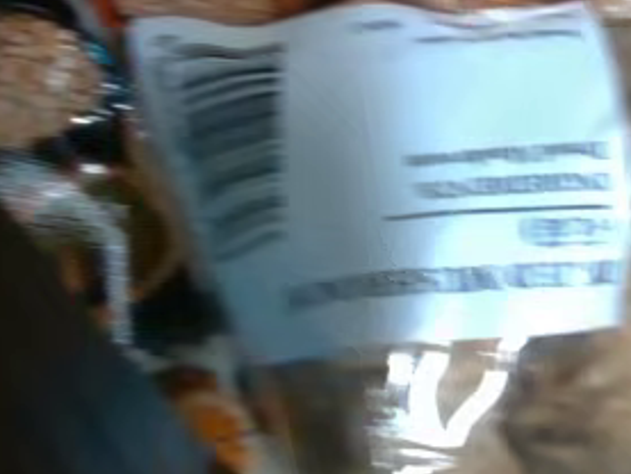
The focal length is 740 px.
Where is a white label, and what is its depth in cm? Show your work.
Position in the image: (392, 137)
Opposite edges: (373, 6), (407, 339)
Size in the image = √((407 - 373)² + (339 - 6)²) = 335 px
True size ≈ 3.4 cm
Depth = focal length · true size / size in the image = 740 · 3.4 / 335 = 7.5 cm
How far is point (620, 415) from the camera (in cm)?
7.9
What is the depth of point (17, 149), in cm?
7.9
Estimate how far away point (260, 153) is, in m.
0.07
